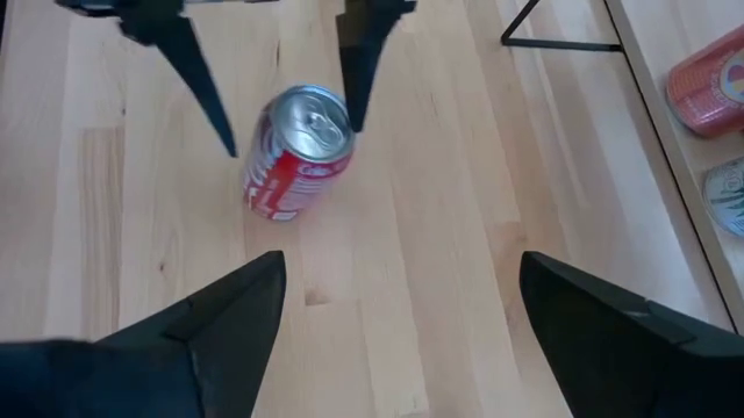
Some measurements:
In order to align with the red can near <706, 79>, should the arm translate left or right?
right
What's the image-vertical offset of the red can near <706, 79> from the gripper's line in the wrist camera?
up by 49 millimeters
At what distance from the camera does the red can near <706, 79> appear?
264 millimeters
